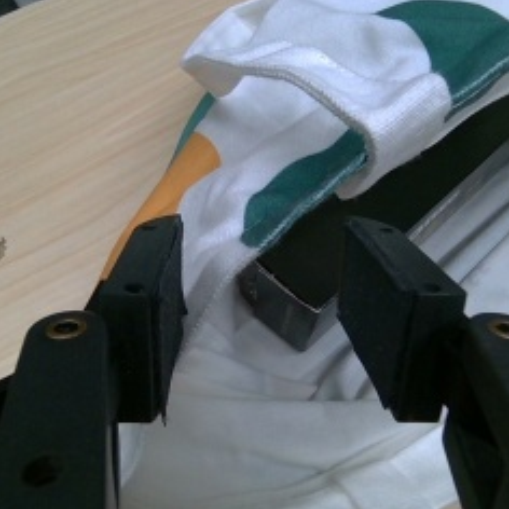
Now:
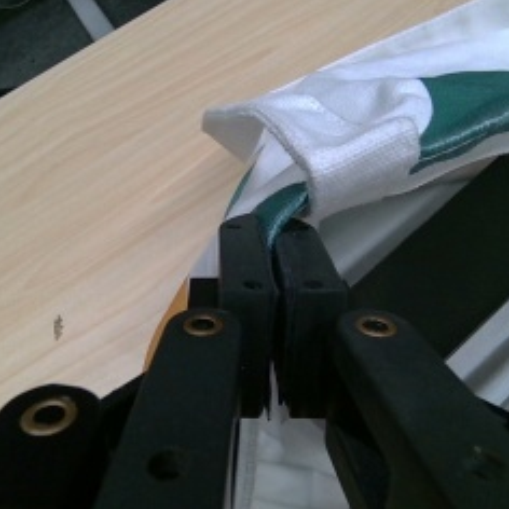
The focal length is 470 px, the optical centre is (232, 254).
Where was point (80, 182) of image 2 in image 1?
[32, 115]
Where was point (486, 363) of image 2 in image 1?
hidden
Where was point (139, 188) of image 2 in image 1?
[93, 123]
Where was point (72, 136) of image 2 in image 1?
[24, 75]
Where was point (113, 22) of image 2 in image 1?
hidden
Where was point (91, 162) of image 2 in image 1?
[44, 99]
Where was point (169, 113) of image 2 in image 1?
[127, 58]
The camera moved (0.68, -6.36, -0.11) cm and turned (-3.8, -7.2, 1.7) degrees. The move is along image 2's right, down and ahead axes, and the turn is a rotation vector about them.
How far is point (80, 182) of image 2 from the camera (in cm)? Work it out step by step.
In image 1: (32, 115)
Lens distortion: small
Without the rotation = (32, 115) rotated by (3.8, 7.2, -1.7) degrees = (91, 92)
Shift in y = 92 − 182 = -90 px
Pixels from centre = 92 − 254 = -162 px
Depth = (focal length × move down − pixels from centre × move ahead) / shift = (470 × (-6.36) − (-162) × (-0.11)) / (-90) = (-2989.2 − 17.82) / (-90) = -3007.02 / (-90) = 33.4 cm
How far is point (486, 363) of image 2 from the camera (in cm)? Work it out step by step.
In image 1: hidden, so can't triangulate
Depth by eye ≈ 22.9 cm
